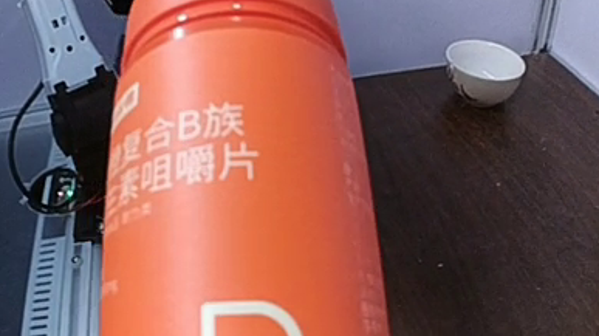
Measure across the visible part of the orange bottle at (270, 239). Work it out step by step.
Real span ≈ 4.5 cm
Edge pixels: (106, 239), (376, 239)
Span in the image = 376 - 106 = 270 px
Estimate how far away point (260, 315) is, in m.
0.07
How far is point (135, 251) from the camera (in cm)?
7.8
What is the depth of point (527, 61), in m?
0.79
